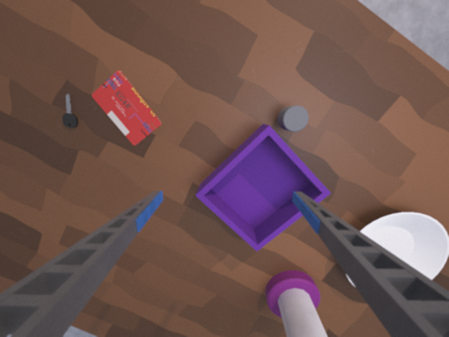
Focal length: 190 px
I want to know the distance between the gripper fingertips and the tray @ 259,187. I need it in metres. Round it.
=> 0.17 m.
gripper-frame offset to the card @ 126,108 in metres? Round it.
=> 0.14 m left, 0.06 m up, 0.15 m forward.
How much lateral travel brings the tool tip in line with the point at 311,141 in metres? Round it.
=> 0.12 m right.
